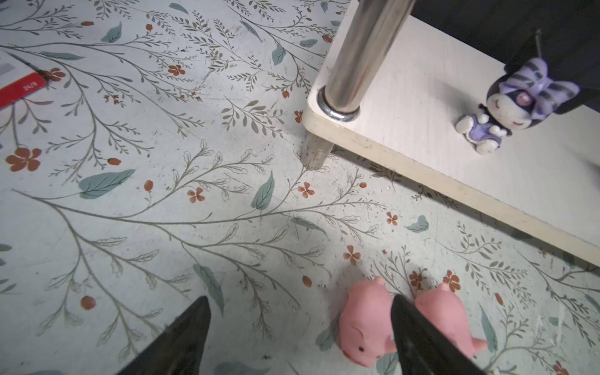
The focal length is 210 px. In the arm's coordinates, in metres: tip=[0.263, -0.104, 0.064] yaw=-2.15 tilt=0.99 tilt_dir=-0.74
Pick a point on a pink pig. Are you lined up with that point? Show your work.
Pink pig: at (438, 303)
Where the gripper would land if lowered vertically: (278, 310)
Error right in the picture ~ 0.108 m
Error up in the picture ~ 0.003 m
Picture right, in the arm's axes = (cos(yaw), sin(yaw)) = (cos(-2.15), sin(-2.15)) = (-0.547, -0.837)
Picture up, in the arm's axes = (-sin(yaw), cos(yaw)) = (0.837, -0.547)
Move = error right * picture right + error up * picture up = 0.108 * (-0.547, -0.837) + 0.003 * (0.837, -0.547) = (-0.057, -0.092) m
New position = tip + move = (0.263, -0.104) + (-0.057, -0.092) = (0.206, -0.196) m
Distance to move = sqrt((-0.057)**2 + (-0.092)**2) = 0.108 m
Lined up (within 0.02 m)? 0.108 >= 0.02, so no
